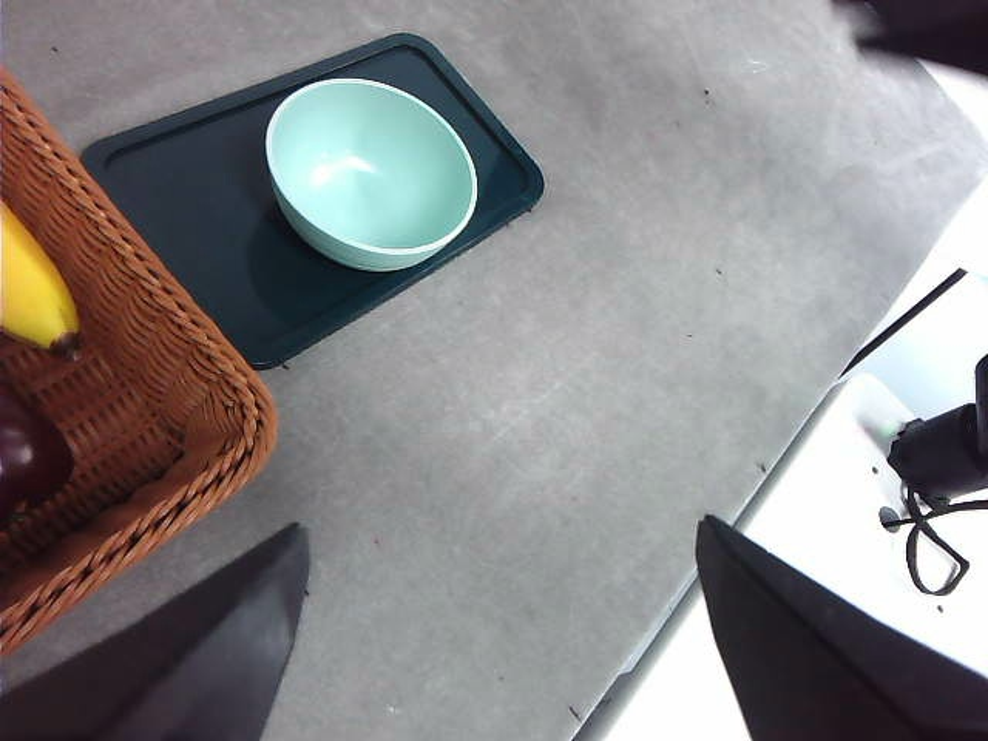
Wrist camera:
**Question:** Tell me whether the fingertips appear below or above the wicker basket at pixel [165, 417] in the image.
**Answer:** In the image, the fingertips are below the wicker basket at pixel [165, 417].

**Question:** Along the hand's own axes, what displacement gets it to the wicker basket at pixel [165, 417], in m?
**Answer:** Go 0.170 m to the left, 0.073 m down and 0.215 m forward.

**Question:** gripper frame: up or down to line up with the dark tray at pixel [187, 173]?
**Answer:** In the end effector's frame, pointing straight at the dark tray at pixel [187, 173] requires the gripper to move up.

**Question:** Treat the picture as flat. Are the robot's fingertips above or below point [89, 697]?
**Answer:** In the picture, the robot's fingertips are above point [89, 697].

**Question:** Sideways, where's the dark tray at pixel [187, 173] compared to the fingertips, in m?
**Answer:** It comes to 0.191 m to the left.

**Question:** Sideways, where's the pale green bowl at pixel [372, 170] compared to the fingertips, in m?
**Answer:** It comes to 0.090 m to the left.

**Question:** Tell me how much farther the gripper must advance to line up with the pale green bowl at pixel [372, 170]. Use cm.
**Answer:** About 37.9 cm along the axis.

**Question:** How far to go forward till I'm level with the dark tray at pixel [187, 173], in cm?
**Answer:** Roughly 33.0 cm ahead of the tips.

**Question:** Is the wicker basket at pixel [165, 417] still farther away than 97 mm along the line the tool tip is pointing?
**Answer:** yes

